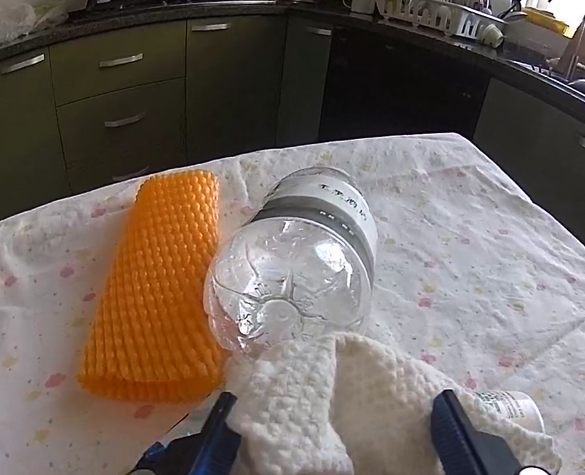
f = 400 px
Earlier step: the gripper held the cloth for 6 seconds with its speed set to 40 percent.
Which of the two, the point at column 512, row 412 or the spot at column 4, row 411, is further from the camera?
The spot at column 4, row 411
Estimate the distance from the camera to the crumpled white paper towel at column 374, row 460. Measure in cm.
10.0 centimeters
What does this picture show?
A clear plastic bottle, an orange textured piece and a white cloth lie on a table with a flowered tablecloth in a kitchen, with dark gripper tips at the bottom edge.
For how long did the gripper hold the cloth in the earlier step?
6 seconds
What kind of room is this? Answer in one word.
kitchen
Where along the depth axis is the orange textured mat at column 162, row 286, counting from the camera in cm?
17.8 centimeters
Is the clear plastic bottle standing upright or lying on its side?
lying on its side
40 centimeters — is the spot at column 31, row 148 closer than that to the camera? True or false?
False
